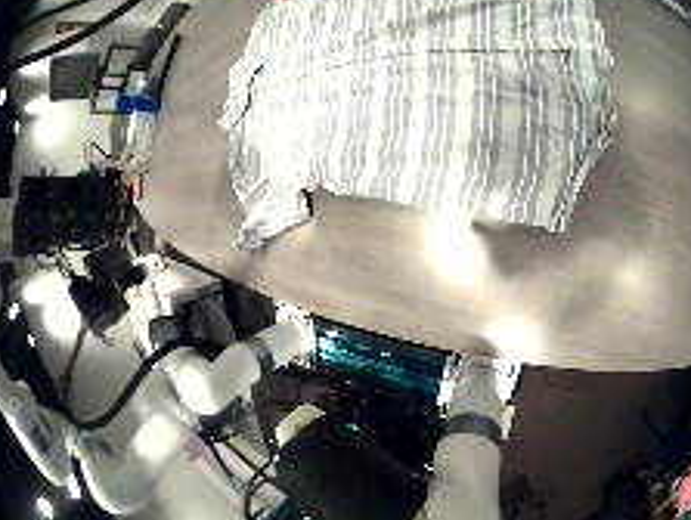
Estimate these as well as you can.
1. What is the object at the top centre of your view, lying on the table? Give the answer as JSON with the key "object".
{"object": "striped cloth garment, likely a shirt"}
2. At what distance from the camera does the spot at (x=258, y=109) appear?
421 millimetres
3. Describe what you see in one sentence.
A striped, light-coloured garment lies on a curved wooden table, with white robotic arms at the table's edge and dark equipment and cables cluttered to the left.
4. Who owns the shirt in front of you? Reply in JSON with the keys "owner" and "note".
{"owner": null, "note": "The photo can't show who owns it."}
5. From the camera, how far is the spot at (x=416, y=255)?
320 millimetres
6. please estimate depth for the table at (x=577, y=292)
208 millimetres
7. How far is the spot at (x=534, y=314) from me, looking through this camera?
243 millimetres
